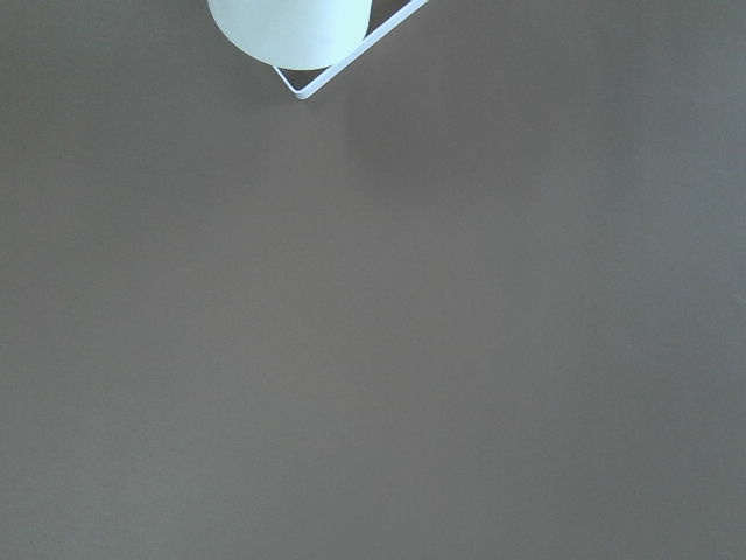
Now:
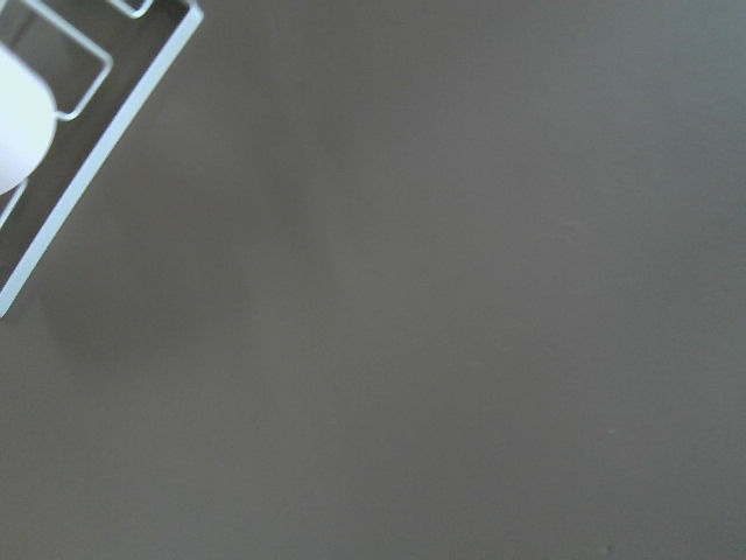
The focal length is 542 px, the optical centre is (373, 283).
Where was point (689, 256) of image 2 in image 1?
out of view
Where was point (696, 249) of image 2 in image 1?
out of view
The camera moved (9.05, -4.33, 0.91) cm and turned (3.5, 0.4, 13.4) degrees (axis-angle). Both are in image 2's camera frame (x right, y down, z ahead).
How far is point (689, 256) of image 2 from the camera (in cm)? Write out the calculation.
Same point in image 1: out of view, so can't triangulate
Estimated depth ≈ 28.2 cm
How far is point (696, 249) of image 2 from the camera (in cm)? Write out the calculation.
Same point in image 1: out of view, so can't triangulate
Estimated depth ≈ 28.2 cm
